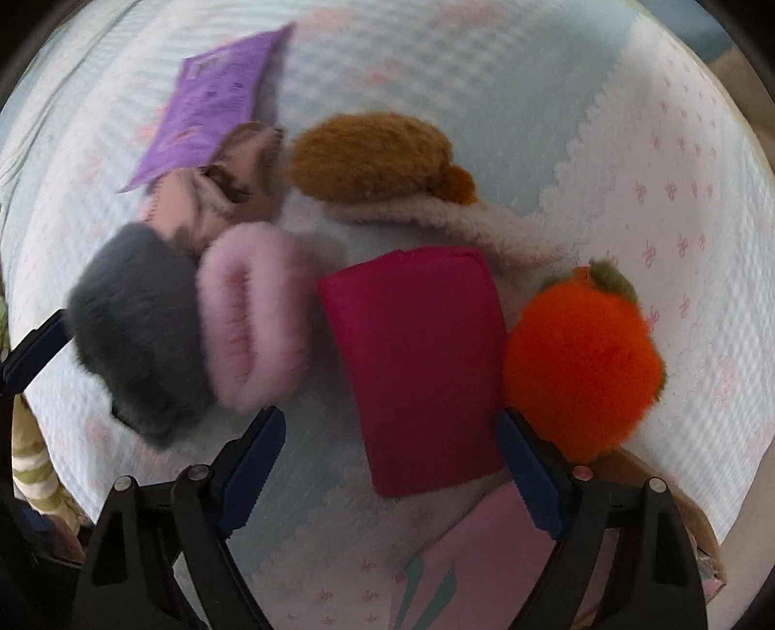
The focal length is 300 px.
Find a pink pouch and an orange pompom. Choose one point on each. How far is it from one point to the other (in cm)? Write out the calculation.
Pink pouch: at (418, 326), depth ≈ 8.7 cm
Orange pompom: at (582, 370), depth ≈ 8.1 cm
Offset in the image plane ≈ 5.5 cm
Depth offset = 8.7 - 8.1 = 0.6 cm
Straight-line distance = √(offset in the image plane² + depth offset²) = √(5.5² + 0.6²) = 5.5 cm
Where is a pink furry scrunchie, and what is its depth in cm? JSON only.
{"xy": [256, 278], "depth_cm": 9.1}
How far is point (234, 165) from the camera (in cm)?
11.0
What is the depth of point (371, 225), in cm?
12.7
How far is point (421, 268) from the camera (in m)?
0.086
